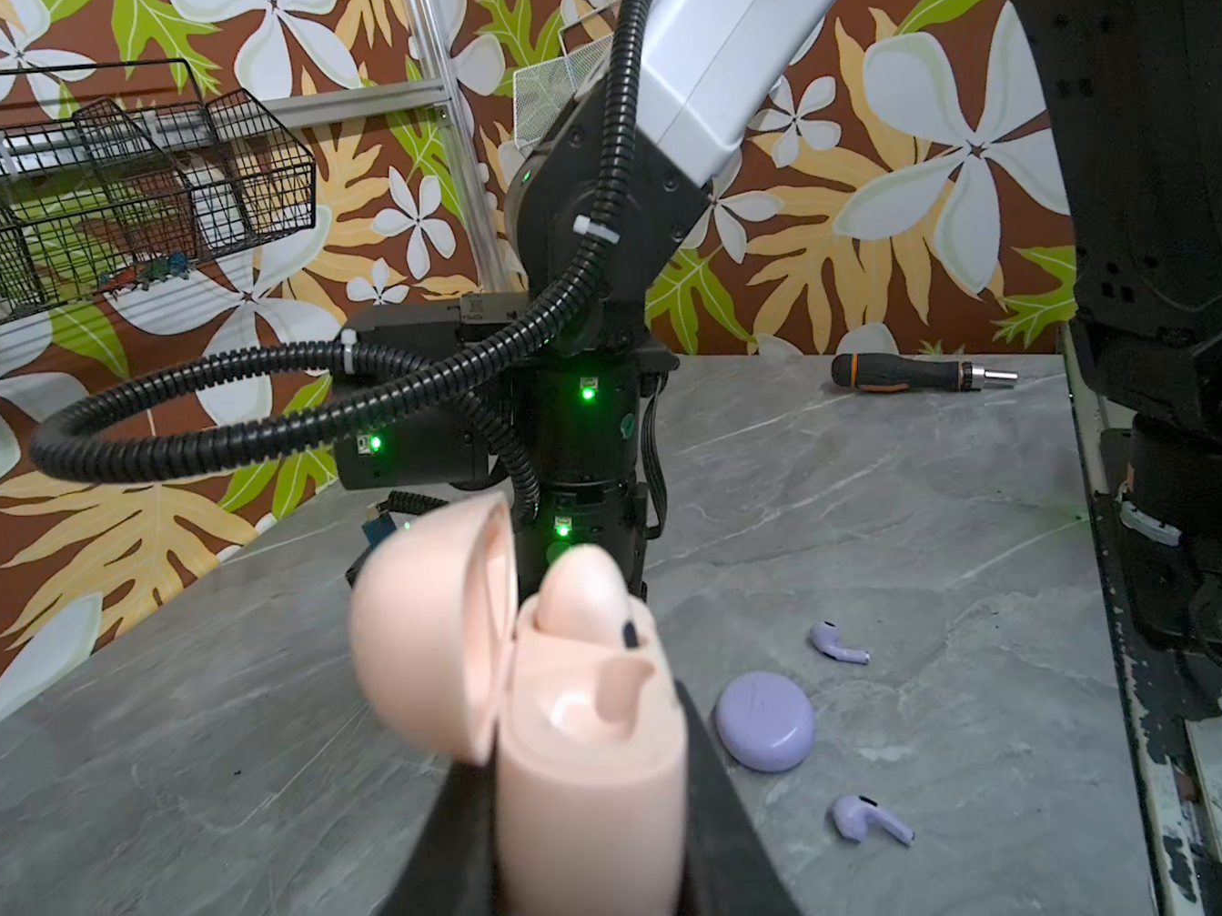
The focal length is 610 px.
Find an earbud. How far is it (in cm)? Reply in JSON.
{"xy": [853, 811], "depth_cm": 27.6}
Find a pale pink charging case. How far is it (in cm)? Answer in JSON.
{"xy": [484, 686], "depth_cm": 6.7}
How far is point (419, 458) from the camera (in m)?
0.233
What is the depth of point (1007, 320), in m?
0.647
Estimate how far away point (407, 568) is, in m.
0.069
